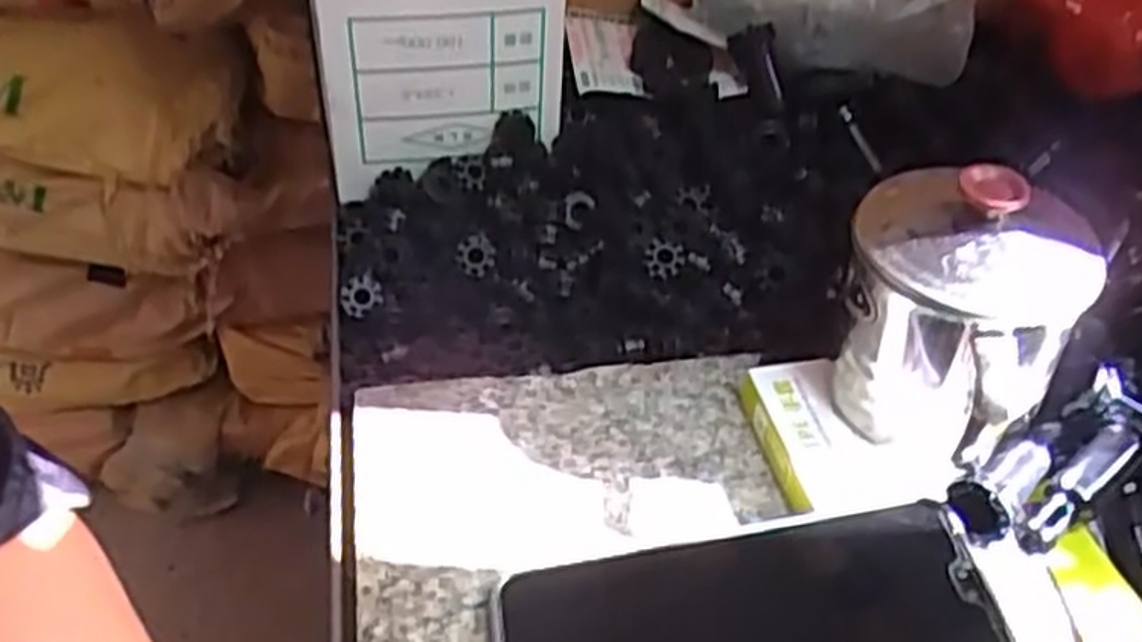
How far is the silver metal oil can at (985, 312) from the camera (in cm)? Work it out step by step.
Edges: (980, 162), (980, 464)
True size ≈ 10.7 cm
Apparent size = 464 - 162 = 302 px
Focal length ≈ 1070 px
Distance from the camera = focal length · true size / apparent size = 1070 · 10.7 / 302 = 37.9 cm
